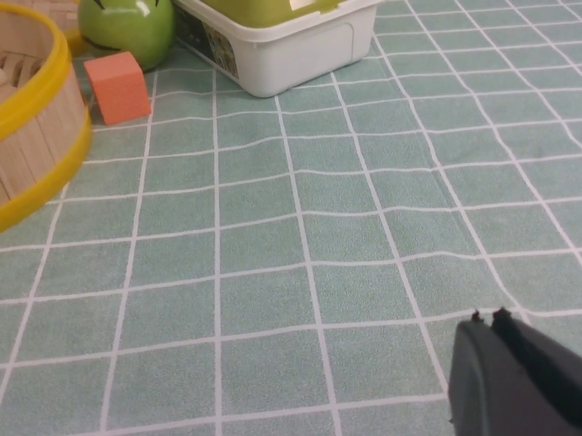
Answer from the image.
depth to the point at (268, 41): 15 in
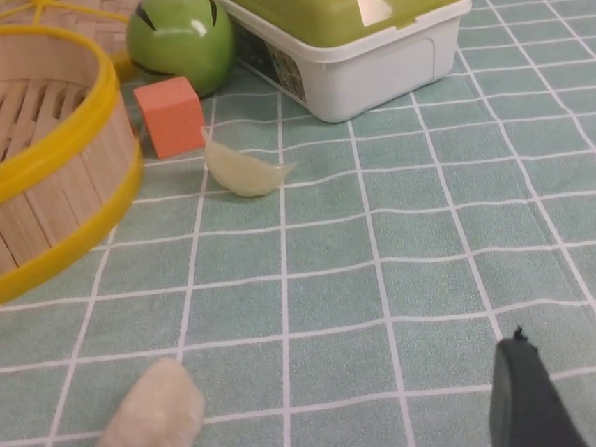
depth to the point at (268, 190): 14 in
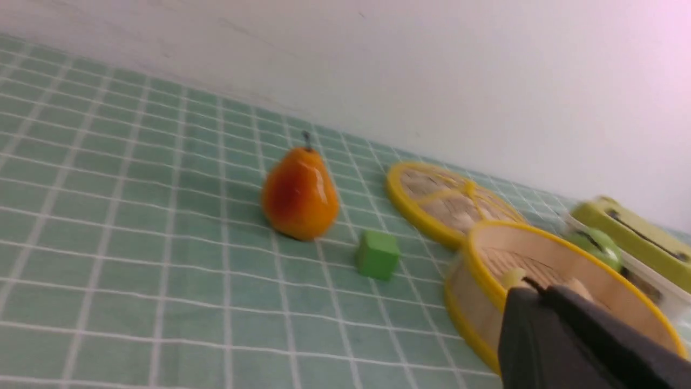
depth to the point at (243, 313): 15 in
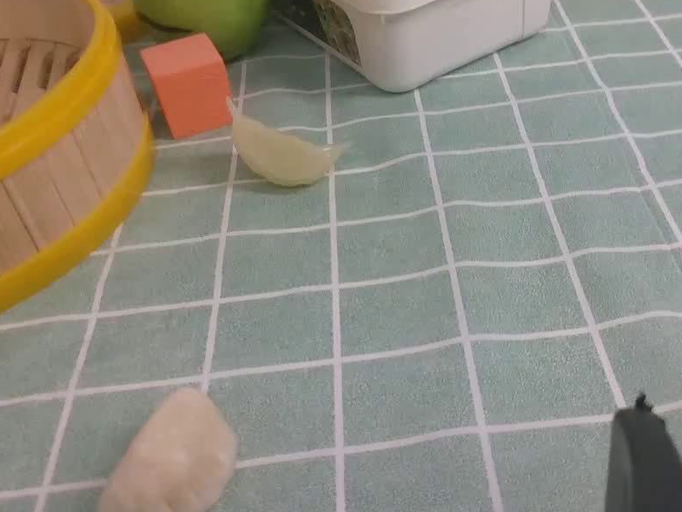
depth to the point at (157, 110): 17 in
